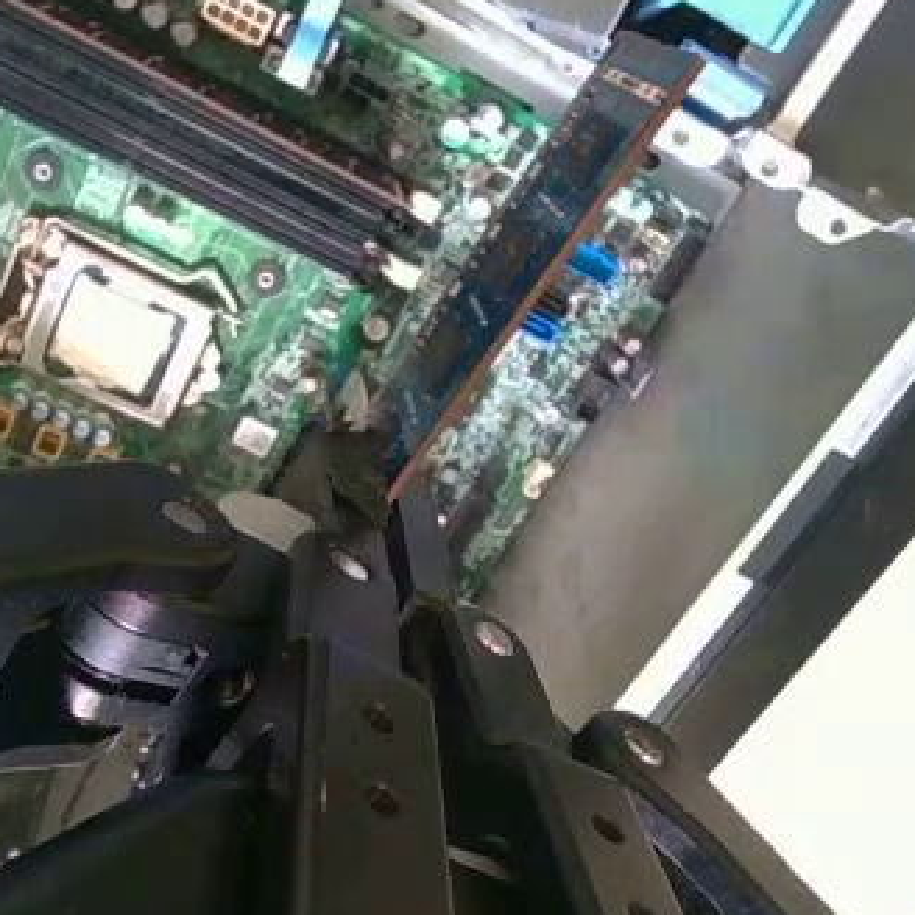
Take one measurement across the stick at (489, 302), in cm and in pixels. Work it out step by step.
True size ≈ 6.1 cm
Opposite edges: (394, 443), (663, 46)
Size in the image = √((663 − 394)² + (443 − 46)²) = 480 px
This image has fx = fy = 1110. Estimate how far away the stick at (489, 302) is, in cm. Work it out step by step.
Distance from the camera = focal length × true size / size in the image = 1110 × 6.1 / 480 = 14.1 cm
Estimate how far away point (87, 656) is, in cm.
10.6
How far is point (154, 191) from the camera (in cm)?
34.0
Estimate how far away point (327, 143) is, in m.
0.33
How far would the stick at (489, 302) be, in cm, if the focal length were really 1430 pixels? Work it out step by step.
Distance from the camera = focal length × true size / size in the image = 1430 × 6.1 / 480 = 18.2 cm
